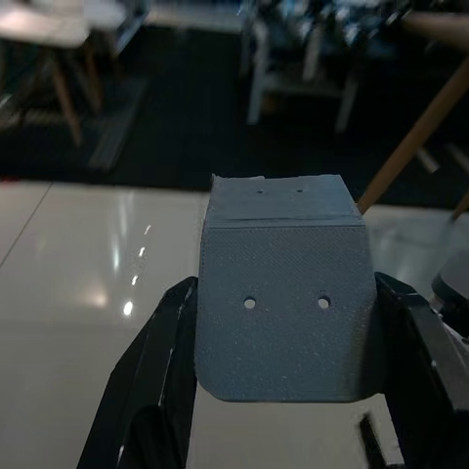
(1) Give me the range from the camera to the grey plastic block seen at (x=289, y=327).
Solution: Maybe 9.4 cm.
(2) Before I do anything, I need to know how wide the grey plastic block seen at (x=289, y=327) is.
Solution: Roughly 4.3 cm.
